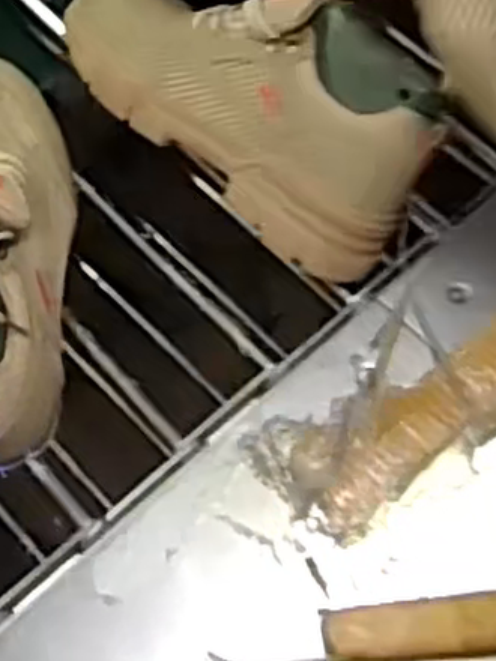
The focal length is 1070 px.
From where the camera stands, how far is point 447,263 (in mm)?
635

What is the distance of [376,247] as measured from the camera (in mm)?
646

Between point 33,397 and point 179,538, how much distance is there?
11.0 cm

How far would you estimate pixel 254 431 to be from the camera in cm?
58.6

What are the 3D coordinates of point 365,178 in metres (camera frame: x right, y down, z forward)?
(0.069, -0.090, 0.635)

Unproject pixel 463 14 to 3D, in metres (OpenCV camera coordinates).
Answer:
(0.102, -0.151, 0.516)

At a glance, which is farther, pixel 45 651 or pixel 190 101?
pixel 190 101

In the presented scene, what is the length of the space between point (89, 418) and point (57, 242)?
363 millimetres

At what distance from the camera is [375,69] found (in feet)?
2.050

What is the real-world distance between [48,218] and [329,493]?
22.6cm

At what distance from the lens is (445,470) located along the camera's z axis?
583 mm

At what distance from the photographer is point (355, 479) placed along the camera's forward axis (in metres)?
0.577

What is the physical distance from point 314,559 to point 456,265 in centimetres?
19.4

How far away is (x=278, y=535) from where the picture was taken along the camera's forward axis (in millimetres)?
561

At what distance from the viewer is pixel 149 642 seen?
537mm

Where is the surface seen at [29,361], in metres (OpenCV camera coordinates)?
(-0.117, 0.016, 0.568)

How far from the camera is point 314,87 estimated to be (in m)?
0.633

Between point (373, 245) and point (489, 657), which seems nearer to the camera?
point (489, 657)

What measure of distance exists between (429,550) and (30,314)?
244mm

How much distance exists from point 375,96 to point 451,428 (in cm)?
19.4
